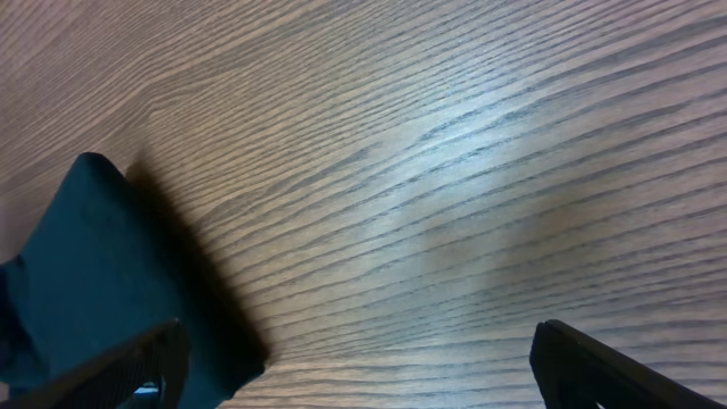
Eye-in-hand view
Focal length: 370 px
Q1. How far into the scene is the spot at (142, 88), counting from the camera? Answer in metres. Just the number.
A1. 0.278

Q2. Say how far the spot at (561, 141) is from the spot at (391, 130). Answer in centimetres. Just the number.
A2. 8.9

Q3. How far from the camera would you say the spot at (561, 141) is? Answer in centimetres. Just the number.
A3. 18.3

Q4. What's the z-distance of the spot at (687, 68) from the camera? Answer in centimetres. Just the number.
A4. 16.3

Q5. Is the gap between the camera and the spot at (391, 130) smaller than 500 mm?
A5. yes

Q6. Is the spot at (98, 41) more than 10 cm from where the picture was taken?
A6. yes

